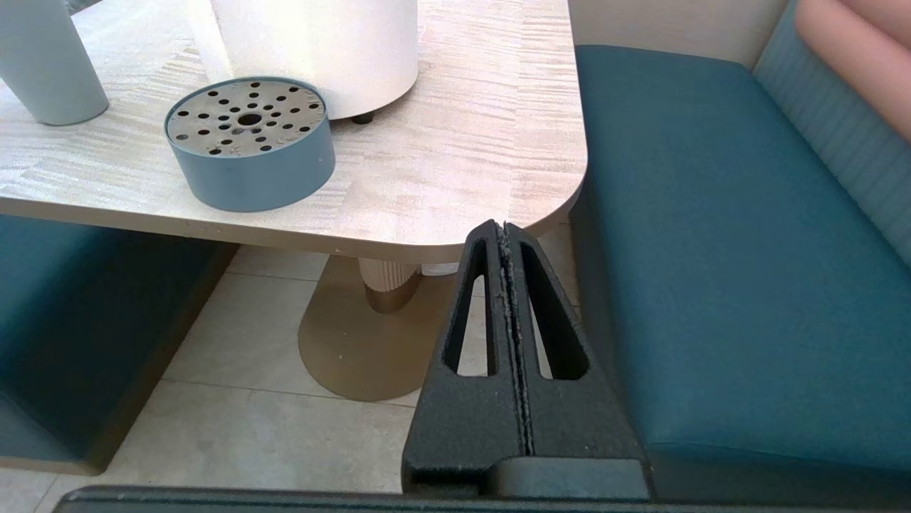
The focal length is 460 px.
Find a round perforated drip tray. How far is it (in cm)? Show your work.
Position in the image: (248, 134)
Edge pixels: (176, 157), (329, 130)
Span in the image = √((329 − 176)² + (157 − 130)²) = 155 px
Actual span ≈ 12.0 cm
Distance from the camera = focal length × actual span ÷ span in the image = 460 × 12.0 ÷ 155 = 35.6 cm
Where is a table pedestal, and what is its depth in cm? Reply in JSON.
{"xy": [368, 333], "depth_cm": 112.0}
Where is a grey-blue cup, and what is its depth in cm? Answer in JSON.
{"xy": [48, 75], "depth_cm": 44.6}
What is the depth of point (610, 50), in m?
1.285
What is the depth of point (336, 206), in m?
0.412
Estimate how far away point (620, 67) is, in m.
1.209
